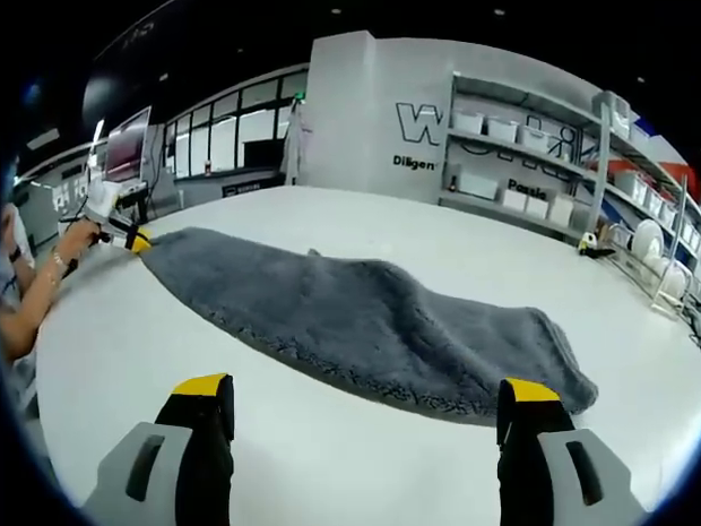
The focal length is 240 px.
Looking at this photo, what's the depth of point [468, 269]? I'd say 0.38 m.
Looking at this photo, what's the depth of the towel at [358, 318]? I'd say 0.23 m.
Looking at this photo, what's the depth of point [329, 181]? I'd say 2.73 m.
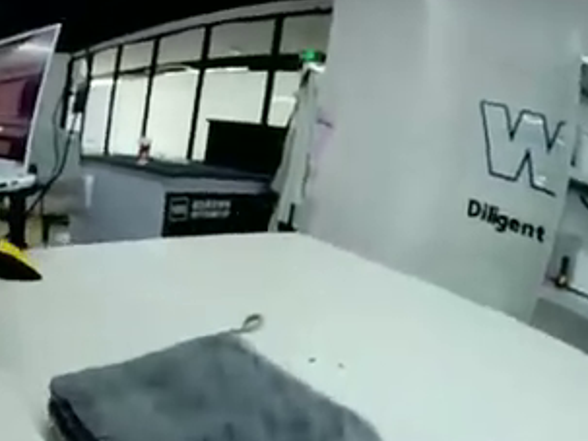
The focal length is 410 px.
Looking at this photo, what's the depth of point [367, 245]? I'd say 2.76 m.
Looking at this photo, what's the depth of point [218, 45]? I'd say 4.28 m.
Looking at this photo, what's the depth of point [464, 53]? I'd say 2.37 m.
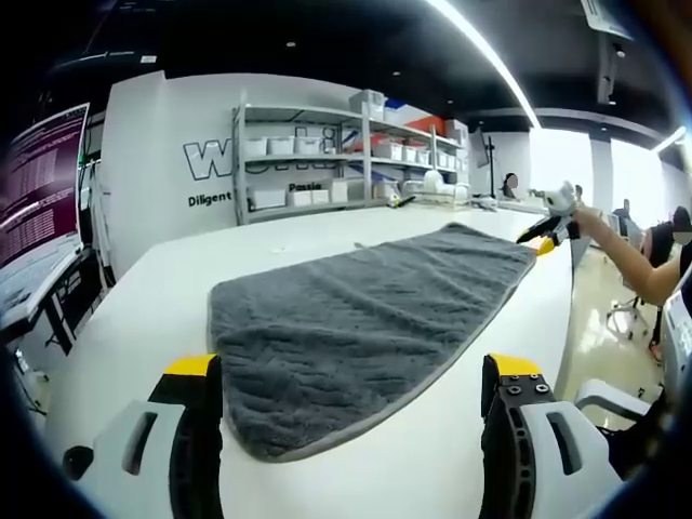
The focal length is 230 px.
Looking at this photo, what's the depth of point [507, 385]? I'd say 0.07 m.
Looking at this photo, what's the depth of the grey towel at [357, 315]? I'd say 0.26 m.
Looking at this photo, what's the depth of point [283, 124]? I'd say 2.50 m.
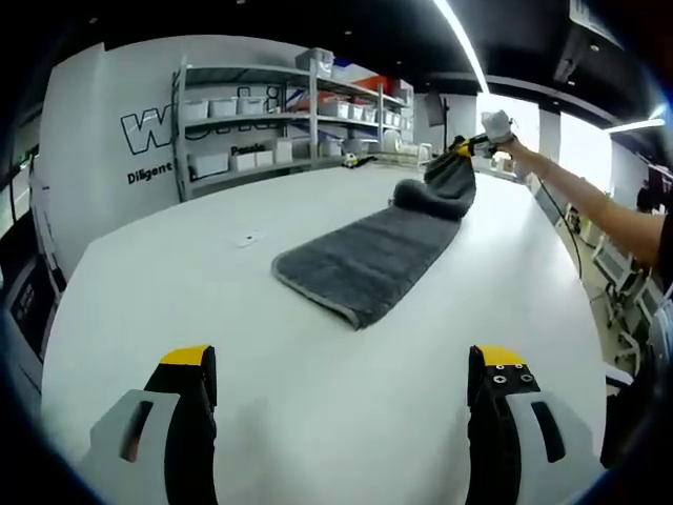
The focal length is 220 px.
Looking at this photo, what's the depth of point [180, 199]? I'd say 1.91 m.
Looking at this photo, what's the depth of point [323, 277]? I'd say 0.27 m.
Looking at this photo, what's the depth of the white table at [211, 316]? I'd say 0.21 m.
